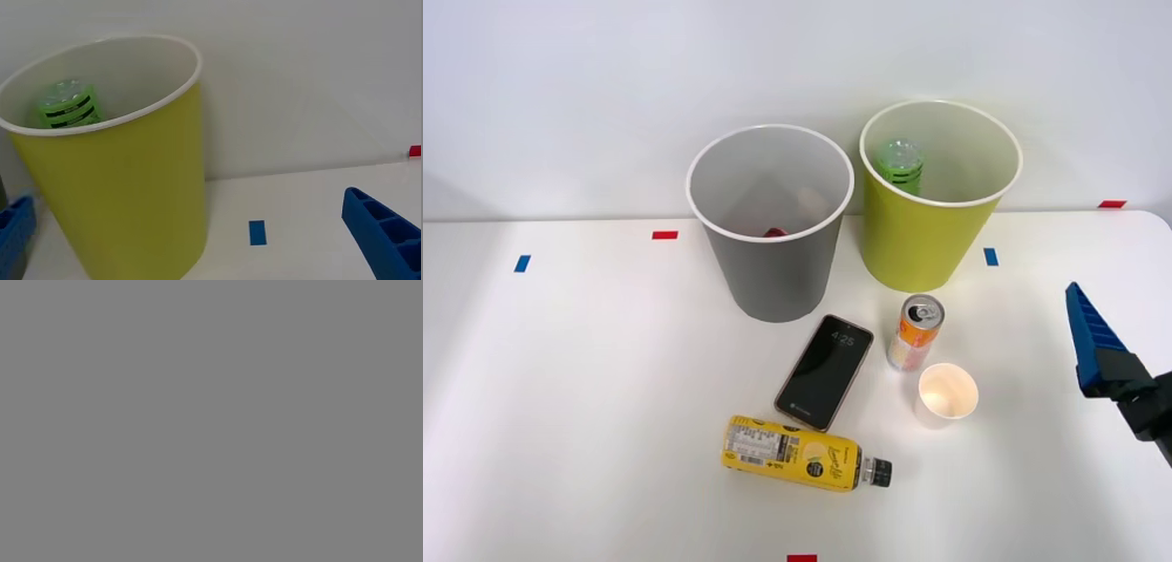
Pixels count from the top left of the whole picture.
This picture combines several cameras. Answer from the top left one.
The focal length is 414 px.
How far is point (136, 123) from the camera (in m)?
0.324
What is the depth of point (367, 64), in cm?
49.9
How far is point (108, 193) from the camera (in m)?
0.361
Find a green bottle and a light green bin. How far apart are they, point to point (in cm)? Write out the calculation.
Green bottle: at (68, 103), depth ≈ 43.9 cm
Light green bin: at (133, 210), depth ≈ 37.8 cm
Gap in the image plane ≈ 12.3 cm
Depth gap = 43.9 - 37.8 = 6.1 cm
Total distance = sqrt(gap in the image plane^2 + depth gap^2) = sqrt(12.3^2 + 6.1^2) = 13.7 cm
